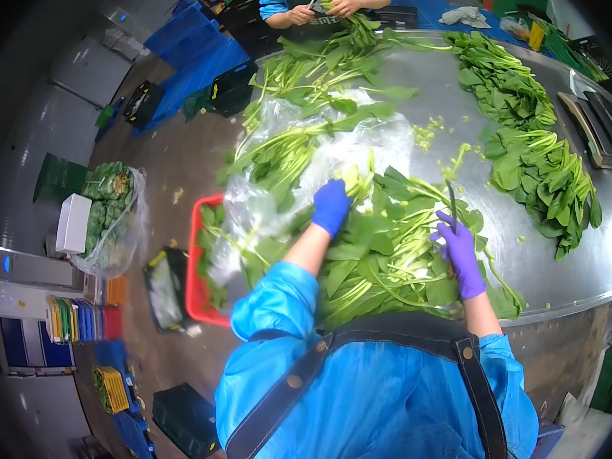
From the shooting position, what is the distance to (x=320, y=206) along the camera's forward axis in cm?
47.1

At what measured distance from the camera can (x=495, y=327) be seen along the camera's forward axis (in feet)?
0.943

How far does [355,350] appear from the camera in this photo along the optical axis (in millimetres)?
235

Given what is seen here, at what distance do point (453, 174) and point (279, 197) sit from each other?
47.4 centimetres

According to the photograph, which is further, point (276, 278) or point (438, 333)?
point (276, 278)

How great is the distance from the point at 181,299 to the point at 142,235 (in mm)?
1021

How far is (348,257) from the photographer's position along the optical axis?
510mm

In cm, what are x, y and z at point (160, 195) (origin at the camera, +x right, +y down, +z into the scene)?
(-143.2, -36.3, 200.6)

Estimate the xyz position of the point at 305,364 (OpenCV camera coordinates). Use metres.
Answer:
(0.000, 0.143, 0.221)

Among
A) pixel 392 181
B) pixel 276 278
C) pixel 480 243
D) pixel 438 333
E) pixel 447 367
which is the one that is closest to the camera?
pixel 447 367

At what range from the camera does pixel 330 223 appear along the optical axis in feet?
1.473

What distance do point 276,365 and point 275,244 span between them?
0.417 m

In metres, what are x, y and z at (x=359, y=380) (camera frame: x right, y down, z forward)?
(0.055, 0.151, 0.199)

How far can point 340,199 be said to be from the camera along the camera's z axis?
1.602ft

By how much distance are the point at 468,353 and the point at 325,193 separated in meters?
0.392

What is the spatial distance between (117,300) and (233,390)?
2.960 meters

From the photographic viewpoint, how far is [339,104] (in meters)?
0.665

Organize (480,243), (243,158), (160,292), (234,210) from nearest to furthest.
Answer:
(480,243) < (234,210) < (243,158) < (160,292)

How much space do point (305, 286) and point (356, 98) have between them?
1.931ft

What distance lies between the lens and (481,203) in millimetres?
478

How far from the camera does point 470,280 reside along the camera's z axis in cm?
33.3

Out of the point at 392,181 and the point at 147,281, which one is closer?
the point at 392,181

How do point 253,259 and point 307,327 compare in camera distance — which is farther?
point 253,259
